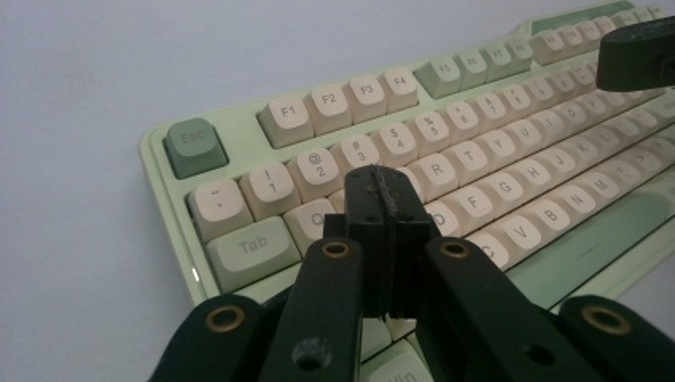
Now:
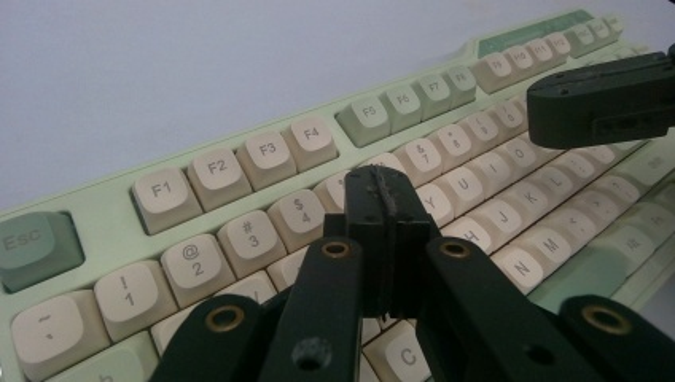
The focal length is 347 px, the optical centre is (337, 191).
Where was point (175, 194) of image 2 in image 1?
[299, 116]
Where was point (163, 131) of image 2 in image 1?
[258, 84]
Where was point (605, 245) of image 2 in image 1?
[645, 192]
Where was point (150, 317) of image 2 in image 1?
[282, 206]
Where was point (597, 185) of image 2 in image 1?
[642, 145]
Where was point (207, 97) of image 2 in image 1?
[292, 60]
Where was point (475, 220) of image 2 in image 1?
[535, 160]
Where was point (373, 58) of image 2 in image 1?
[431, 37]
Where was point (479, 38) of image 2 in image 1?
[532, 20]
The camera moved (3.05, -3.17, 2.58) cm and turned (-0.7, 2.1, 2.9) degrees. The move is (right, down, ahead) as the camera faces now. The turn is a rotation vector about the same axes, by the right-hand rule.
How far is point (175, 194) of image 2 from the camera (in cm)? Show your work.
Match in image 1: (299, 116)
Lens distortion: small
Without the rotation = (299, 116) rotated by (0.7, -2.1, -2.9) degrees = (282, 114)
Shift in x = 282 - 175 = 107 px
Pixels from centre = 282 - 337 = -55 px
Depth = (focal length × move right - pixels from centre × move ahead) / shift = (347 × 3.05 - (-55) × 2.58) / 107 = (1058.35 - (-141.9)) / 107 = 1200.25 / 107 = 11.2 cm
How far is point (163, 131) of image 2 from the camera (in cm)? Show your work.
Match in image 1: (258, 84)
Lens distortion: small
Without the rotation = (258, 84) rotated by (0.7, -2.1, -2.9) degrees = (239, 83)
Shift in x = 239 - 163 = 76 px
Pixels from centre = 239 - 337 = -98 px
Depth = (focal length × move right - pixels from centre × move ahead) / shift = (347 × 3.05 - (-98) × 2.58) / 76 = (1058.35 - (-252.84)) / 76 = 1311.19 / 76 = 17.3 cm
